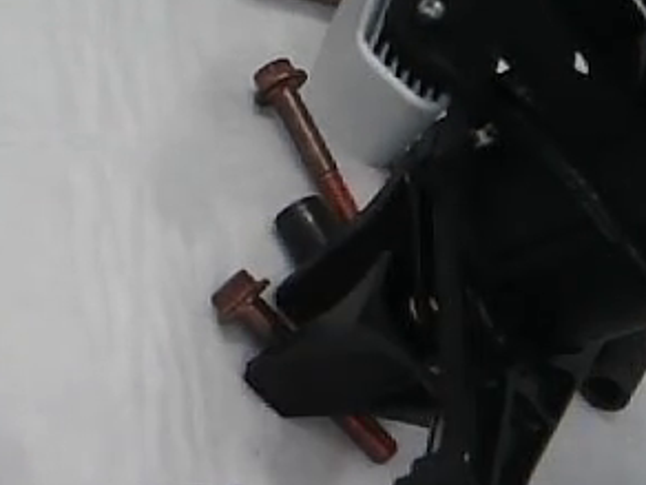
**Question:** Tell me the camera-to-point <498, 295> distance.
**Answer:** 284 mm

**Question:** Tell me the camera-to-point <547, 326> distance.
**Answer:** 289 mm

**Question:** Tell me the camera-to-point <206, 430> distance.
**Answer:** 331 mm

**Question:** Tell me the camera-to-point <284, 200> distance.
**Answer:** 395 mm

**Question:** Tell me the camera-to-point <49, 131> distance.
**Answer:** 362 mm

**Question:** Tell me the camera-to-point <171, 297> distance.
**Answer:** 350 mm

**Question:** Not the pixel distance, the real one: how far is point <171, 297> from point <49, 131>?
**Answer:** 71 mm

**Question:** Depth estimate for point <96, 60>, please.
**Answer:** 388 mm

